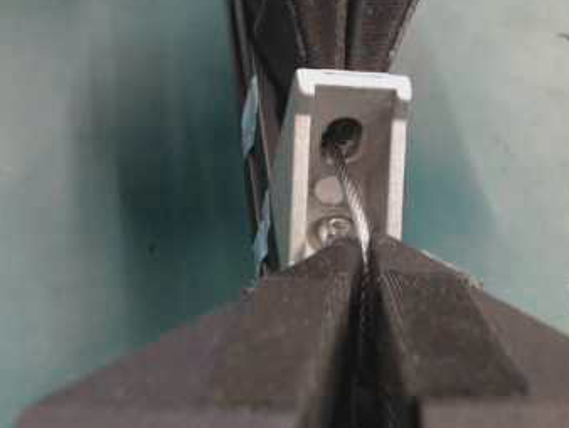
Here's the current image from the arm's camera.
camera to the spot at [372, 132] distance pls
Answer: About 18.4 centimetres
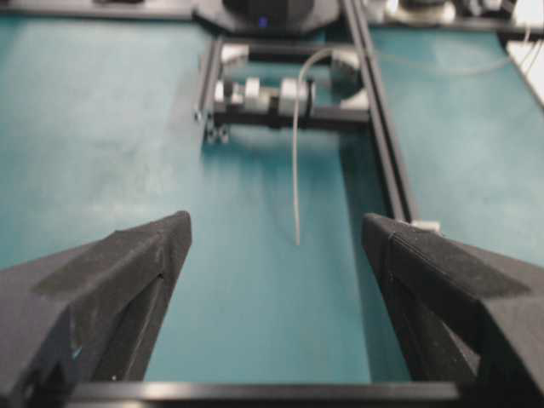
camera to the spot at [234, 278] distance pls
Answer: About 41.0 centimetres
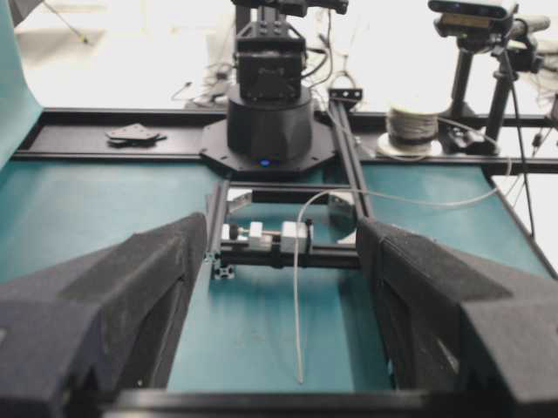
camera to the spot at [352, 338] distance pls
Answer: About 51.6 centimetres
